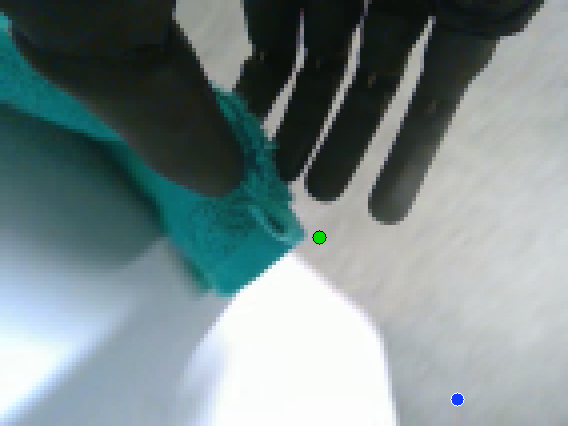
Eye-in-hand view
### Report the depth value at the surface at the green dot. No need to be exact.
about 606 millimetres

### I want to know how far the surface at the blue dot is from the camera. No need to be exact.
about 672 millimetres

